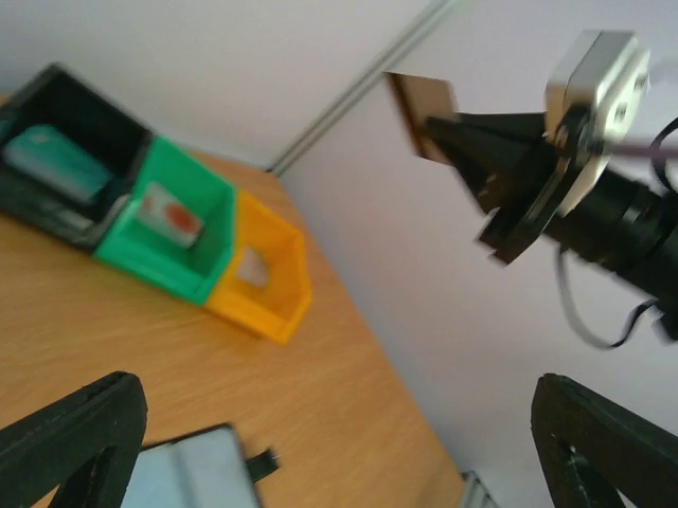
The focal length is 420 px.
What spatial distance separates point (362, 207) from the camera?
0.84 metres

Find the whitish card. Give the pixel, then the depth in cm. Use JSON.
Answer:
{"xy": [252, 267], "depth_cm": 59.7}

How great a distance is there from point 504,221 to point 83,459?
247 mm

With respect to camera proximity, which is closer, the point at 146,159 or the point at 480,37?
the point at 146,159

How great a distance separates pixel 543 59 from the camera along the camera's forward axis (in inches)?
27.38

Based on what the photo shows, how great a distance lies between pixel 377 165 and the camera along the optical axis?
2.720 feet

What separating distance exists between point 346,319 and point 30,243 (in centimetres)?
49.5

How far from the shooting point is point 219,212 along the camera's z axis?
533 mm

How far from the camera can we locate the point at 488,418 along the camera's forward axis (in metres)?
0.72

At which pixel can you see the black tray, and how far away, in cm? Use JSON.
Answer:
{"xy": [42, 217], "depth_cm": 36.4}

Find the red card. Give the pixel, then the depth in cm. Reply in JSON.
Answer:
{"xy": [170, 214], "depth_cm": 51.2}

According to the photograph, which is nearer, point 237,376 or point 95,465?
point 95,465

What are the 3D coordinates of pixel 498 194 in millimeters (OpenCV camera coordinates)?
(99, -35, 251)

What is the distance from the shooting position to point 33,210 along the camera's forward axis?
359 millimetres

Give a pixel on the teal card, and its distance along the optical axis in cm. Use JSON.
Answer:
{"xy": [53, 164], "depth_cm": 42.8}

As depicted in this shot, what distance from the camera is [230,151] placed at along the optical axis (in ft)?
2.66

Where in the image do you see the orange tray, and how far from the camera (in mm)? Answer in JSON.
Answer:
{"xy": [260, 312], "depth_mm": 497}

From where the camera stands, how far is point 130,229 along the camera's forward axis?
1.561 ft

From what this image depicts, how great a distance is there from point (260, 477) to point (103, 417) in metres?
0.37

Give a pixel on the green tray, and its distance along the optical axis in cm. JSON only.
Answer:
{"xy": [159, 267], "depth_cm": 42.5}

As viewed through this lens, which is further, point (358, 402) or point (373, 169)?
point (373, 169)

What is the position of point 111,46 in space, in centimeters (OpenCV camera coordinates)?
(-27.7, -25.3, 50.7)

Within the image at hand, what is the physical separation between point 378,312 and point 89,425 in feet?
2.48
